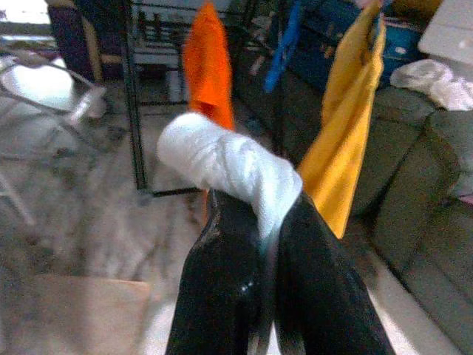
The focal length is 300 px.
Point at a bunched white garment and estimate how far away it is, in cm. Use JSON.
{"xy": [222, 158], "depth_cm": 7.4}
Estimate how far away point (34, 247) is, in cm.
94.6
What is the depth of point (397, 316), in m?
0.90
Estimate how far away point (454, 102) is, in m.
0.81
